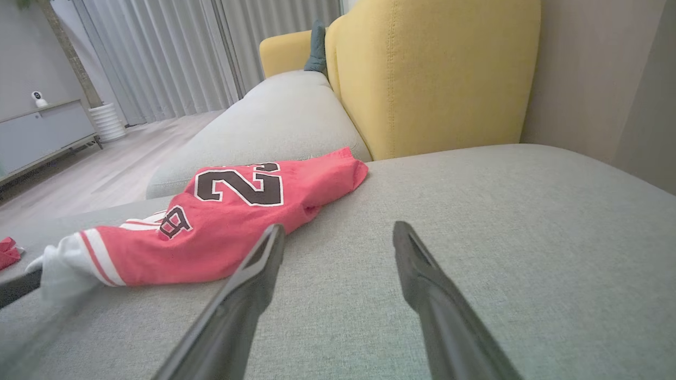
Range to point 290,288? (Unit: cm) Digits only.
21.5
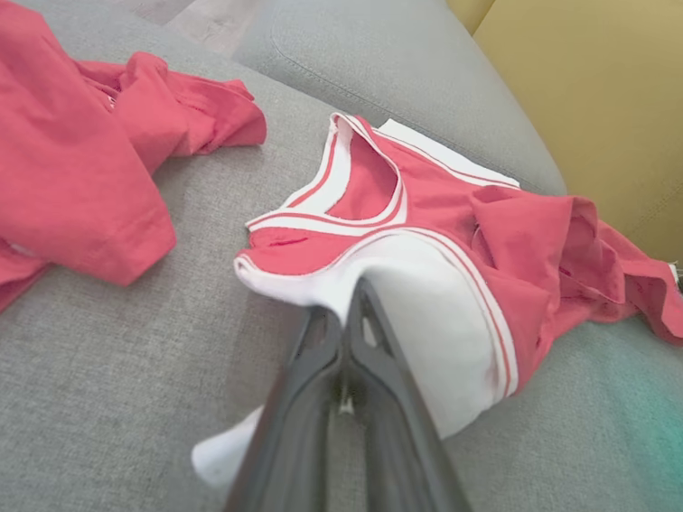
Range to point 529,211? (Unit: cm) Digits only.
27.1
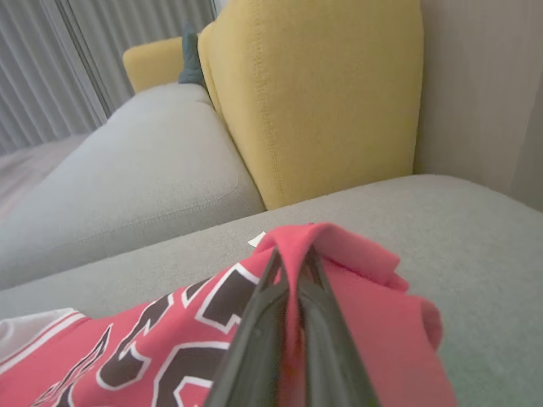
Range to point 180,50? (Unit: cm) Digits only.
243.1
